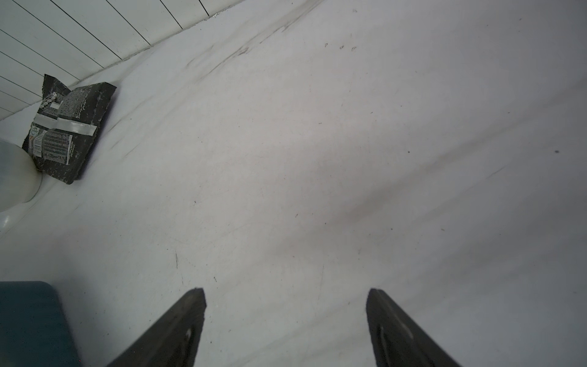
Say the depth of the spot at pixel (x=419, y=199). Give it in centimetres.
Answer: 15.5 centimetres.
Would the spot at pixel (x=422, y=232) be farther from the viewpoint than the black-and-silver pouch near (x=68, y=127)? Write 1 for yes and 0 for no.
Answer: 0
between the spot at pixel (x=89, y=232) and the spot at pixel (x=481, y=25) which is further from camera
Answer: The spot at pixel (x=89, y=232).
